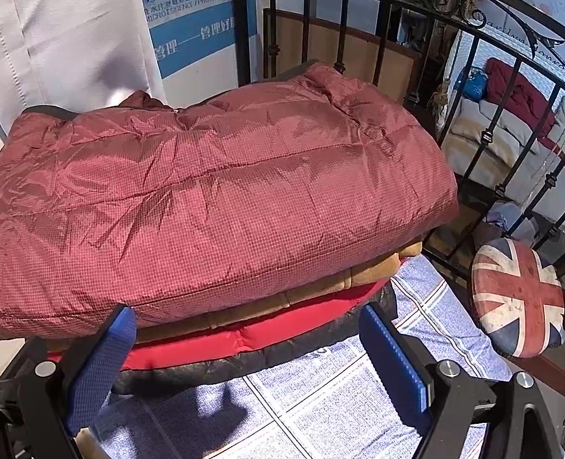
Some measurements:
Which lies at the greater depth: point [434, 433] or point [222, 403]?
Answer:
point [222, 403]
I'd like to know which is nearer the camera: point [391, 379] or point [324, 172].
Answer:
point [391, 379]
For this image, determine the depth of point [218, 54].
Answer:
86.9cm
Of the two, point [20, 153] and point [463, 165], which one is farther back?
Answer:
point [463, 165]
Compute the norm of the vector from point [20, 153] to point [391, 379].
Answer:
36.8cm
